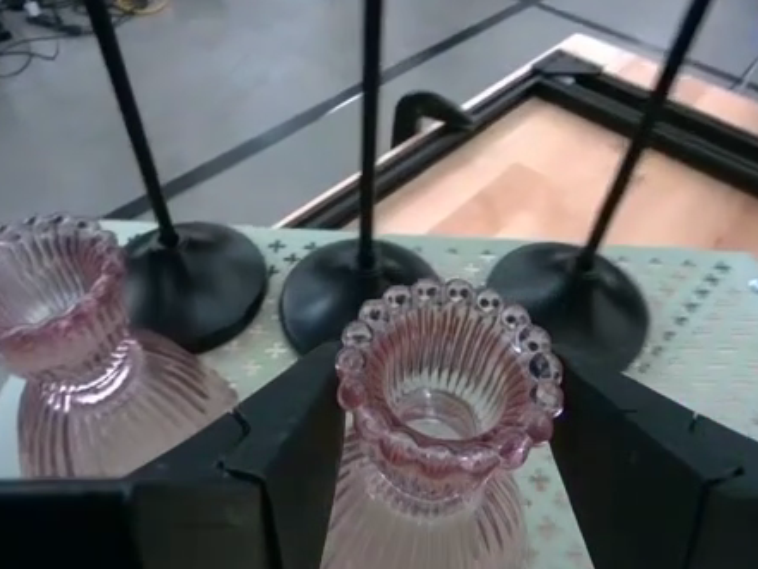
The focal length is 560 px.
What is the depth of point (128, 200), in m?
1.752
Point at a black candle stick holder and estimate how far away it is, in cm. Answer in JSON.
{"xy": [574, 291], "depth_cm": 21.7}
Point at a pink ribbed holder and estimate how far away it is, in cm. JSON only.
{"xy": [449, 368], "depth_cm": 10.4}
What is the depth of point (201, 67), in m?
2.295
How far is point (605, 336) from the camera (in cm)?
21.0
